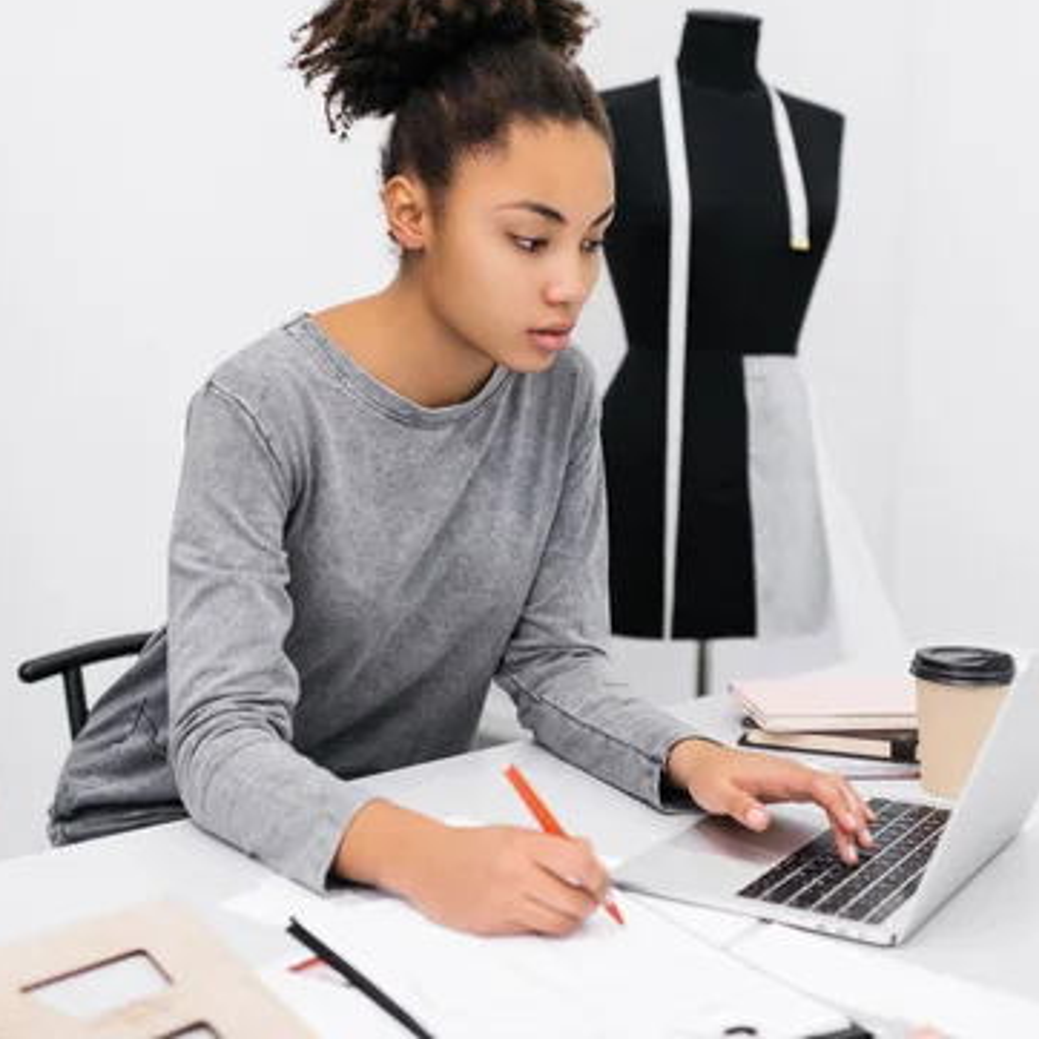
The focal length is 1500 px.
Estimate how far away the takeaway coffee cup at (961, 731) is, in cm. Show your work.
Opposite edges: (956, 645), (956, 799)
Real span ~ 11.7 cm
Span in the image = 799 - 645 = 154 px
Distance from the camera = focal length * real span / span in the image = 1500 * 11.7 / 154 = 114.0 cm
